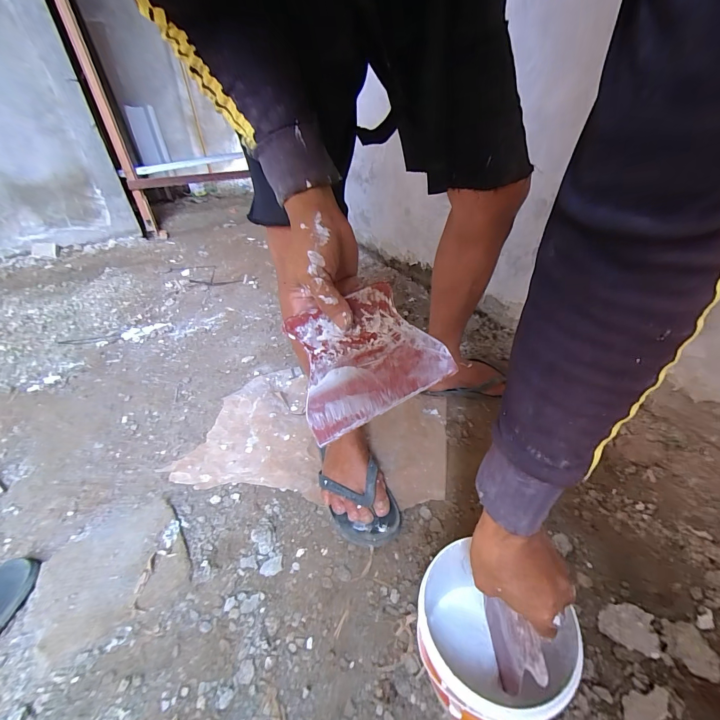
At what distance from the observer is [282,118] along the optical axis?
332mm

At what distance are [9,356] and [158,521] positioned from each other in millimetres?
945

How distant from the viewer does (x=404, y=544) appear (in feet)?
1.879

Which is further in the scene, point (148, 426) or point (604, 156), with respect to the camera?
point (148, 426)

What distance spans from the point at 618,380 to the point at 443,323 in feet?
1.572

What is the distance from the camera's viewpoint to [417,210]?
4.084 feet

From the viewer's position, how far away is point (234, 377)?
967 millimetres

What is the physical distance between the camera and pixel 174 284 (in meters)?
1.473

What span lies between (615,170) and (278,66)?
0.330m

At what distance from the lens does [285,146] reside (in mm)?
335

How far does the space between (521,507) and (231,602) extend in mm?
457

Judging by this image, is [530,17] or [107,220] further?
[107,220]

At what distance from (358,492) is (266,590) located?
19.9 centimetres

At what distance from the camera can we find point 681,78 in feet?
0.450

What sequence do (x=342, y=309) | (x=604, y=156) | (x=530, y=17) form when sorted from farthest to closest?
1. (x=530, y=17)
2. (x=342, y=309)
3. (x=604, y=156)

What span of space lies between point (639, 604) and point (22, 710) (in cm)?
80.5

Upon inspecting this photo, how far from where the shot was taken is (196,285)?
56.73 inches

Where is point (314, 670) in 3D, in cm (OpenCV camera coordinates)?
(-5.9, 39.8, 44.1)

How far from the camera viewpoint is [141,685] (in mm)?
436

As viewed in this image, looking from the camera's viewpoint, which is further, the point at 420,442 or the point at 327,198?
the point at 420,442

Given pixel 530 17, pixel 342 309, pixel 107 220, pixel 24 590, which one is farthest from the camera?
pixel 107 220

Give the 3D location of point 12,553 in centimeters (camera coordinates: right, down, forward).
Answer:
(-58.6, 32.5, 58.1)

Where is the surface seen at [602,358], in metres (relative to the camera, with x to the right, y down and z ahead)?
(0.147, -0.001, 0.209)
